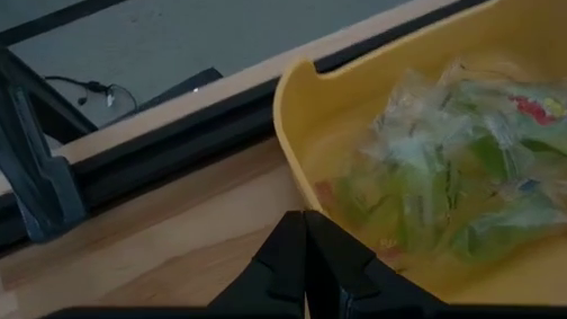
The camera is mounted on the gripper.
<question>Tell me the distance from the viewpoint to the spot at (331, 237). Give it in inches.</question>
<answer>The depth is 3.4in.</answer>
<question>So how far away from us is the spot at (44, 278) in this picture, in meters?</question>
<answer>Close to 0.157m.</answer>
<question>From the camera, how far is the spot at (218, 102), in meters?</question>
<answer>It's roughly 0.169m from the lens.</answer>
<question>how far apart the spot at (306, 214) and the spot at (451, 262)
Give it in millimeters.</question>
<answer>Best guess: 89mm.</answer>
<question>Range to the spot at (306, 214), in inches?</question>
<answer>Estimated at 4.0in.</answer>
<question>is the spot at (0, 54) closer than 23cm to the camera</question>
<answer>yes</answer>
